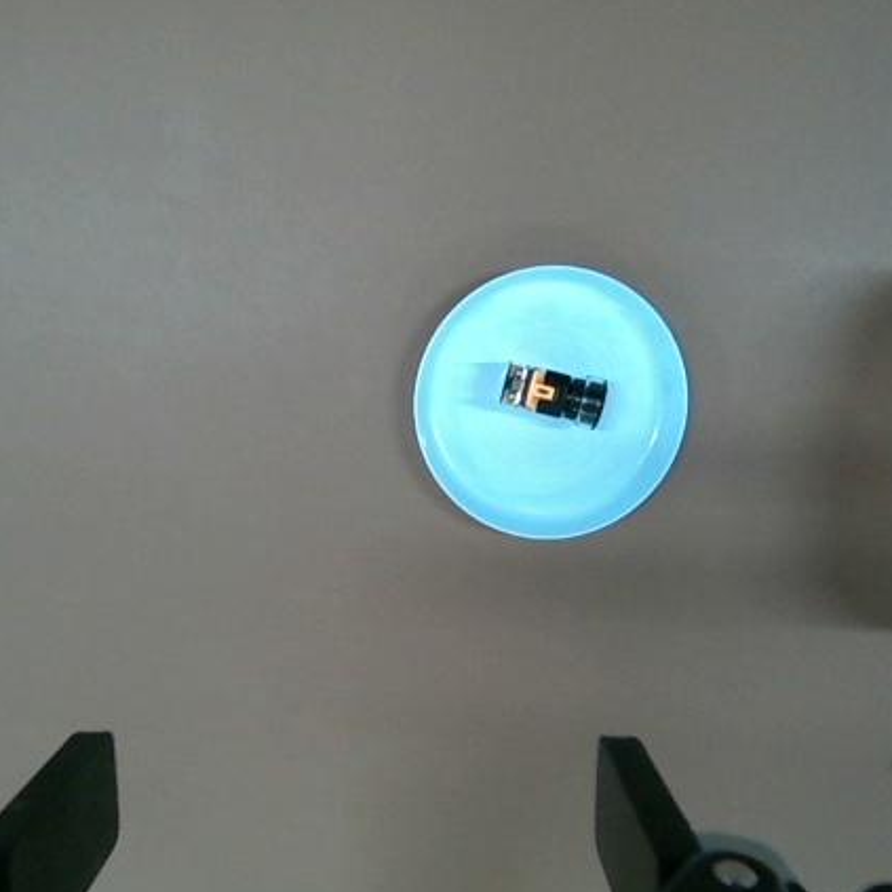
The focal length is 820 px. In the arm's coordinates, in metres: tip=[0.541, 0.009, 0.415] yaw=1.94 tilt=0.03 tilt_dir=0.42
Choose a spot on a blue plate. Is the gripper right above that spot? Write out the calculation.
Blue plate: at (534, 475)
Going straight down, the gripper lands at: (392, 488)
Error right in the picture ≈ 0.101 m
Error up in the picture ≈ 0.008 m
Picture right, in the arm's axes = (cos(yaw), sin(yaw)) = (cos(1.94), sin(1.94)) = (-0.361, 0.933)
Picture up, in the arm's axes = (-sin(yaw), cos(yaw)) = (-0.933, -0.361)
Move = error right × picture right + error up × picture up = 0.101 × (-0.361, 0.933) + 0.008 × (-0.933, -0.361) = (-0.044, 0.091) m
Target = tip + move = (0.541, 0.009) + (-0.044, 0.091) = (0.497, 0.100) m
Distance to move = √((-0.044)² + 0.091²) = 0.101 m
Lined up (within 0.02 m)? 0.101 ≥ 0.02, so no
